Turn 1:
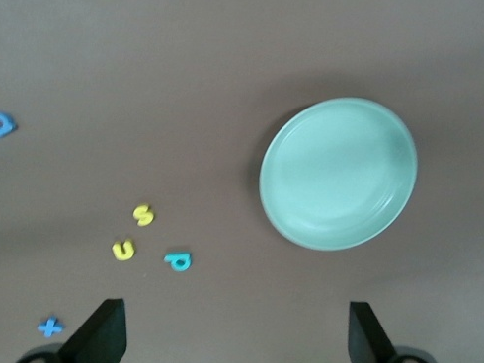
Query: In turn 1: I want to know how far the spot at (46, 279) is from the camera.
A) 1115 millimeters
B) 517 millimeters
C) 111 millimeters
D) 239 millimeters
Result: B) 517 millimeters
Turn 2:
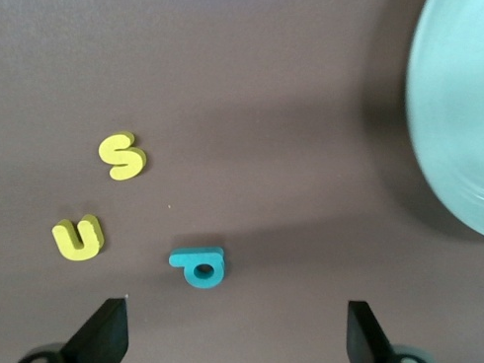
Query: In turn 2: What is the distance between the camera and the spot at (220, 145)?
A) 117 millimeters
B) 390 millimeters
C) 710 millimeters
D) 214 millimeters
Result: D) 214 millimeters
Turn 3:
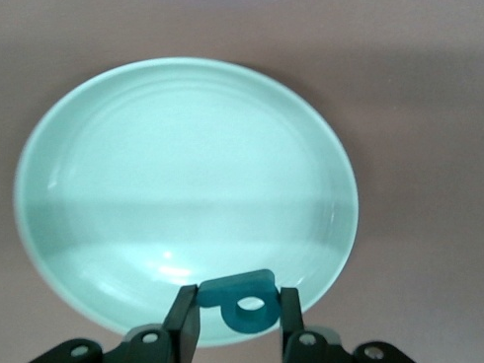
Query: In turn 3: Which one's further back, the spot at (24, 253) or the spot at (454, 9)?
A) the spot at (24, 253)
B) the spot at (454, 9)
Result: A) the spot at (24, 253)
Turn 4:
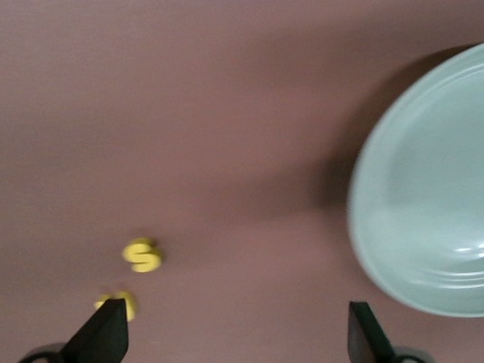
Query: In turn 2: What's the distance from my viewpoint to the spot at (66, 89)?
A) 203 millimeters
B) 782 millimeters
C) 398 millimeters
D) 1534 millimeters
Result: A) 203 millimeters
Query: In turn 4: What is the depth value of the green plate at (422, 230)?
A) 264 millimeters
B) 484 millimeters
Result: A) 264 millimeters
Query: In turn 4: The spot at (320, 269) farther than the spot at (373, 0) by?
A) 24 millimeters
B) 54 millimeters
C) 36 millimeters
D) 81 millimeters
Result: D) 81 millimeters
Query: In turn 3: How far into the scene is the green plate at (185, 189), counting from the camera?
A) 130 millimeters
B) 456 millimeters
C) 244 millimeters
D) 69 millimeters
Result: C) 244 millimeters
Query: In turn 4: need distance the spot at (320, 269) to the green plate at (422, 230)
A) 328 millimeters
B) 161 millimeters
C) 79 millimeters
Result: C) 79 millimeters
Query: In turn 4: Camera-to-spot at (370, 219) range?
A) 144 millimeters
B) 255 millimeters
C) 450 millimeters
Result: B) 255 millimeters
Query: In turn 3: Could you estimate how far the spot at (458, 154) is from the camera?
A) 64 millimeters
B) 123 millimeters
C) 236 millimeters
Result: C) 236 millimeters
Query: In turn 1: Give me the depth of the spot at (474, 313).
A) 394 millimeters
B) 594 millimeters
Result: B) 594 millimeters
